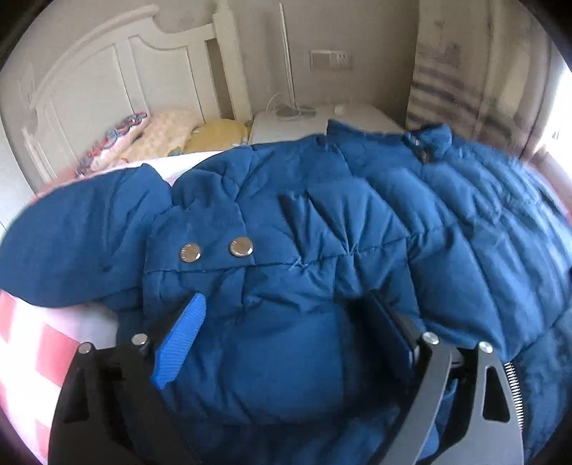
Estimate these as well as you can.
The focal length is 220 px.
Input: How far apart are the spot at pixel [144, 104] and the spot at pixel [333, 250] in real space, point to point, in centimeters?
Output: 99.3 cm
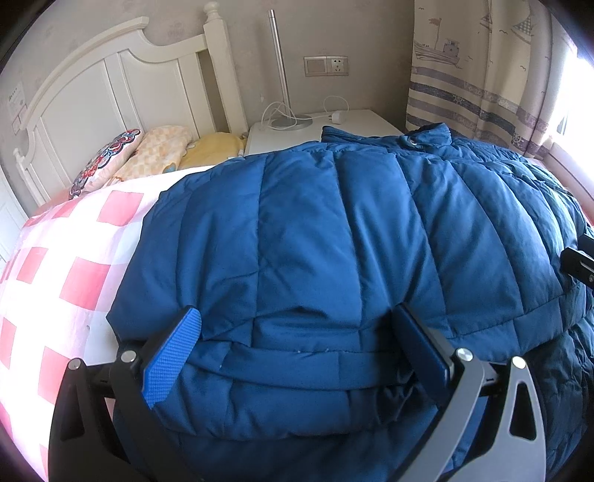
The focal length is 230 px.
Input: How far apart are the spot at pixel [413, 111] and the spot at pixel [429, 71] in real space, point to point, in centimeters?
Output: 16.6 cm
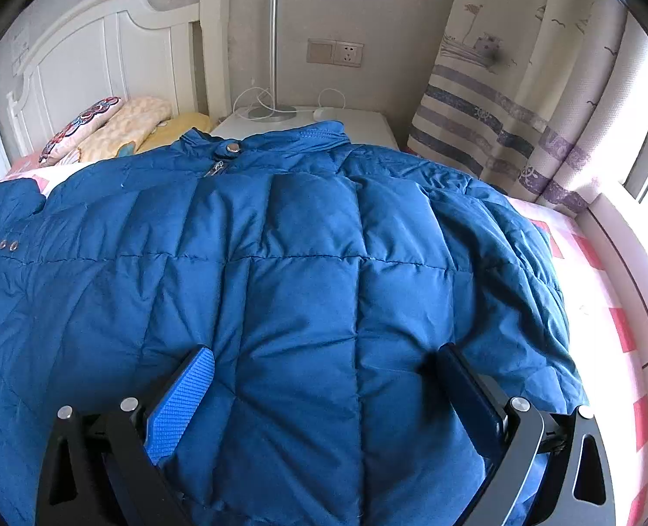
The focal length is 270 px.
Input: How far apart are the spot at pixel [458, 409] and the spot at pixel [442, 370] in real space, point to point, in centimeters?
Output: 1.8 cm
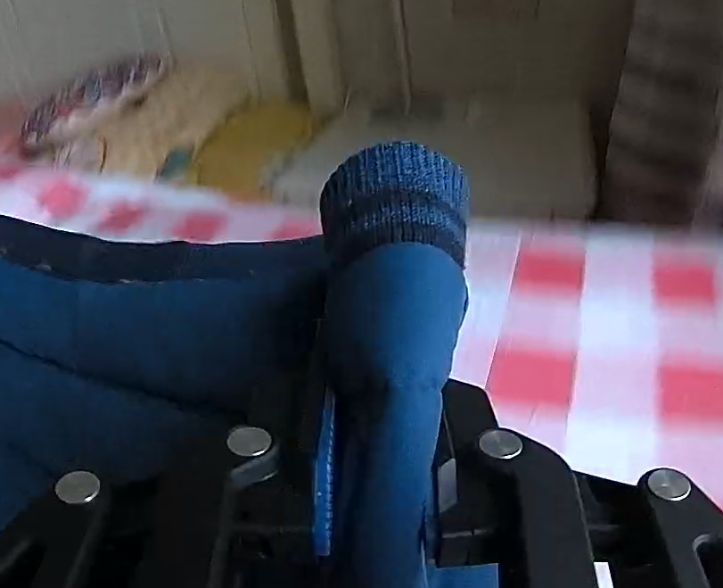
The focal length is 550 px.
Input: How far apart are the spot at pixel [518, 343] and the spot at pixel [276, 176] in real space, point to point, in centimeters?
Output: 67.7 cm
